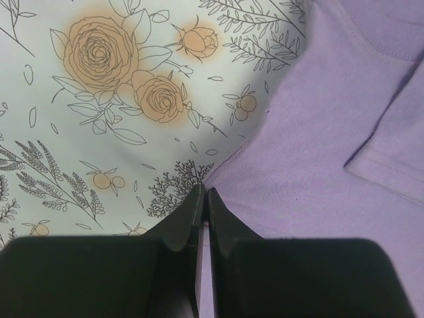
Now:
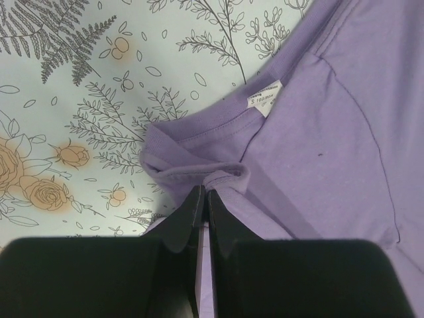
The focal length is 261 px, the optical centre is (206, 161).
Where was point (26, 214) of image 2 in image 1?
[133, 126]
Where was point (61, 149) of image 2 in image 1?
[185, 32]
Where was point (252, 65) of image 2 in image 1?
out of view
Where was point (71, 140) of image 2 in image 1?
[199, 19]
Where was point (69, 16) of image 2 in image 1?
out of view
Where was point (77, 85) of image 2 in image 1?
out of view
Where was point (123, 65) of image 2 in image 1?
out of view
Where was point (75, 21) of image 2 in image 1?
out of view
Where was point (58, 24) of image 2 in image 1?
out of view
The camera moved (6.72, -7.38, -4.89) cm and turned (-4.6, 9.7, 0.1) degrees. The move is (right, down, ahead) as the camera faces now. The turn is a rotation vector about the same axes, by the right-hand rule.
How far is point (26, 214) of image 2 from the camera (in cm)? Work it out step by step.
Same point in image 1: (133, 126)
Lens distortion: small
With the camera's turn undone = (133, 126) rotated by (4.6, -9.7, -0.1) degrees = (81, 101)
Shift in y = 101 - 214 = -113 px
Pixels from centre = 101 - 161 = -60 px
Depth = (focal length * move down - pixels from centre * move ahead) / shift = (261 * (-7.38) - (-60) * (-4.89)) / (-113) = (-1926.18 - 293.4) / (-113) = -2219.58 / (-113) = 19.6 cm
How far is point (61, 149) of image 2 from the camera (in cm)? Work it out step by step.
Same point in image 1: (185, 32)
Lens distortion: small
With the camera's turn undone = (185, 32) rotated by (4.6, -9.7, -0.1) degrees = (137, 0)
Shift in y = 0 - 149 = -149 px
Pixels from centre = 0 - 161 = -161 px
Depth = (focal length * move down - pixels from centre * move ahead) / shift = (261 * (-7.38) - (-161) * (-4.89)) / (-149) = (-1926.18 - 787.29) / (-149) = -2713.47 / (-149) = 18.2 cm
